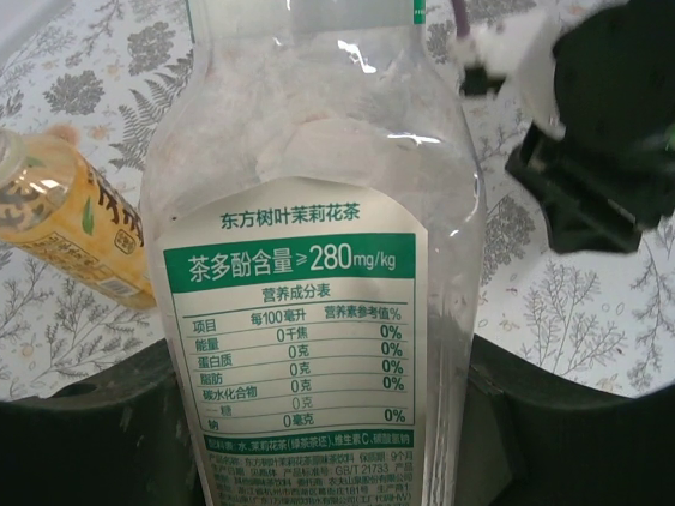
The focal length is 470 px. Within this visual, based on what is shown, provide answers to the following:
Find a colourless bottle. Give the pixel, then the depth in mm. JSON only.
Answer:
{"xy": [318, 230], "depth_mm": 73}

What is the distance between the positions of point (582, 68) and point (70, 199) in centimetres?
24.8

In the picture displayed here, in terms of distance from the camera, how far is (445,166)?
77 mm

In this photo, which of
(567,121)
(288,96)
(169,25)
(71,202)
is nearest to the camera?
(288,96)

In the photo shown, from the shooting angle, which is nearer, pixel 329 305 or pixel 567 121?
pixel 329 305

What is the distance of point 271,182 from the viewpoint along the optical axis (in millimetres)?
70

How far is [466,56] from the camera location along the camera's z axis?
27.7 centimetres

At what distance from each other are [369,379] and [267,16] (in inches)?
2.36

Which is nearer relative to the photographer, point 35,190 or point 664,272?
point 35,190

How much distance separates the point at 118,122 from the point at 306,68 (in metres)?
0.454

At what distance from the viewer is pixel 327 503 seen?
0.284 ft

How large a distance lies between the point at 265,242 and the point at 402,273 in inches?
0.87

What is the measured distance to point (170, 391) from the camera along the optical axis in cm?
7.8

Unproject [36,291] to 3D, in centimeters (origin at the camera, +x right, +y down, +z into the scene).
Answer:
(-26.1, 3.4, 39.7)

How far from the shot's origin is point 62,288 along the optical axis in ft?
1.307

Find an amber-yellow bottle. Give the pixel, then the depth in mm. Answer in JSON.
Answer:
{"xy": [48, 212], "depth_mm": 232}

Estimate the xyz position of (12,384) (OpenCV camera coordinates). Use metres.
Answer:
(-0.263, 0.106, 0.371)

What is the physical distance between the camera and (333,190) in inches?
2.81

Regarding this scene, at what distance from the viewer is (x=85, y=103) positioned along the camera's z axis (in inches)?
18.40
